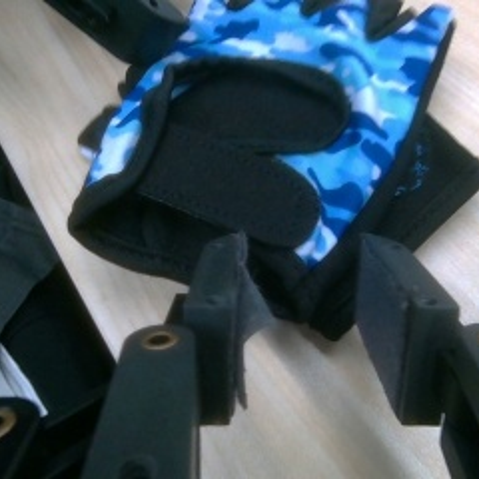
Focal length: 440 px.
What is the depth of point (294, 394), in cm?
11.4
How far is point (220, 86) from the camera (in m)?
0.13
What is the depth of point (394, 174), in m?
0.12
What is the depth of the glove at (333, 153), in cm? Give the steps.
Physical span ≈ 9.6 cm
Endpoints: (137, 85), (463, 199)
Apparent span = √((463 - 137)² + (199 - 85)²) = 345 px
Depth = focal length × physical span / apparent span = 440 × 9.6 / 345 = 12.2 cm
